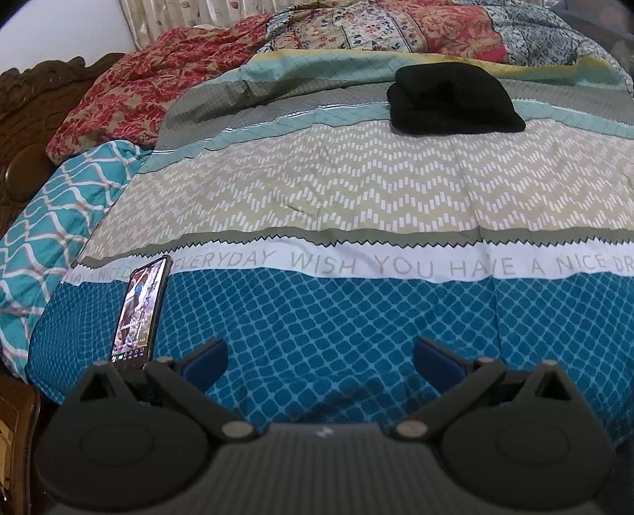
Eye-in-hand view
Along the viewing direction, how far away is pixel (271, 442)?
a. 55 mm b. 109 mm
a
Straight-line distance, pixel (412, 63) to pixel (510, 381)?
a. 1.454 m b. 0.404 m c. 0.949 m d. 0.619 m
d
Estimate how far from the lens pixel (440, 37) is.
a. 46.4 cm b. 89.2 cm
a
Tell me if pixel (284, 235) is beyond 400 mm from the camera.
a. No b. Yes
a
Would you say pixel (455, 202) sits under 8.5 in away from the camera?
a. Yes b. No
b
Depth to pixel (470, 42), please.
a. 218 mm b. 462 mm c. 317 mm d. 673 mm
b
